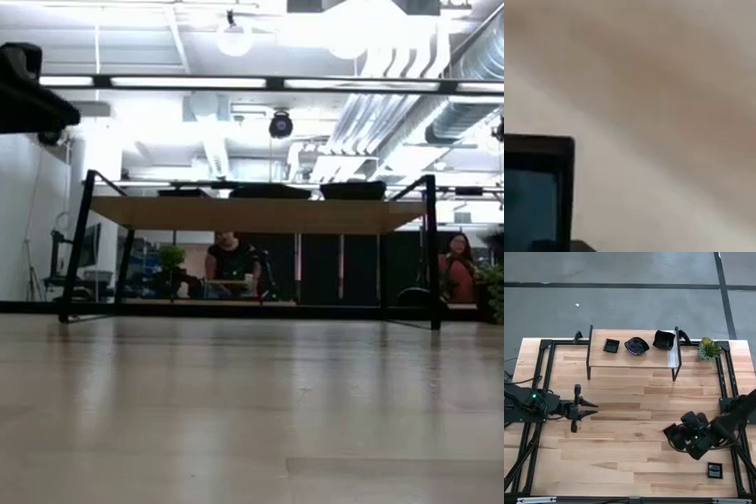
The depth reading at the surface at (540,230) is 10.7 cm.
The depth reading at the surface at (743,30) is 20.2 cm.
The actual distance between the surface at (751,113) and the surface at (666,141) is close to 3.0 cm.
